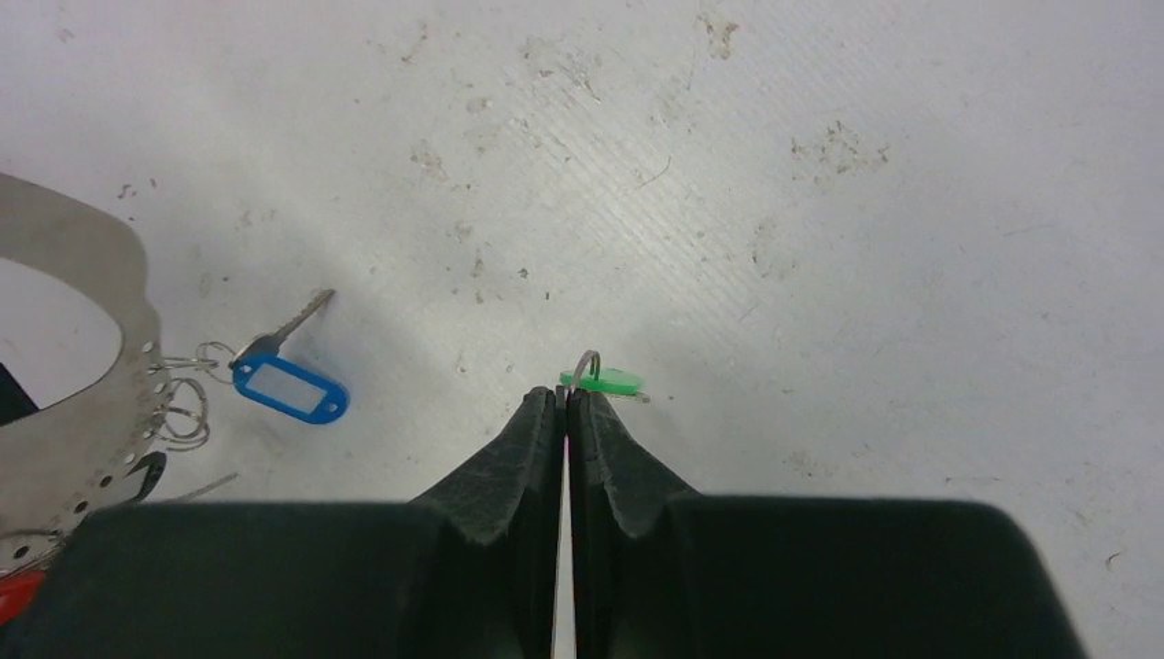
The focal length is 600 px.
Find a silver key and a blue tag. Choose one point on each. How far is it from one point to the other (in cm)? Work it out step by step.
Silver key: pixel (264, 343), depth ≈ 26.9 cm
Blue tag: pixel (276, 383), depth ≈ 25.7 cm
Difference in the image plane ≈ 2.1 cm
Depth difference = 26.9 − 25.7 = 1.2 cm
Straight-line distance = √(difference in the image plane² + depth difference²) = √(2.1² + 1.2²) = 2.4 cm
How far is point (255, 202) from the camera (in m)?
0.275
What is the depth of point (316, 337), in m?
0.272
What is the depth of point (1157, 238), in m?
0.225
